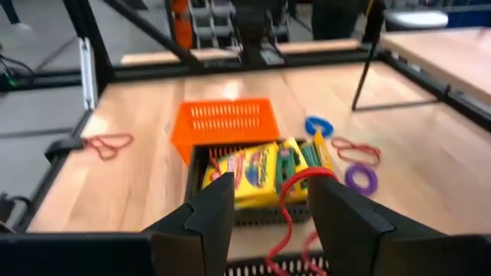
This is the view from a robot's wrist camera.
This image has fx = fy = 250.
Would a robot that picked up the orange tray seen at <217, 122> and carried it to the adjoining black tray seen at <259, 215> need to move it farther from the camera or closer to the camera? Answer: Closer.
Which way — right or left — should the gripper move to back off from the orange tray seen at <217, 122>? Answer: Right.
in the photo, does the adjoining black tray seen at <259, 215> have to go down or up to get to the orange tray seen at <217, 122>? Answer: Up.
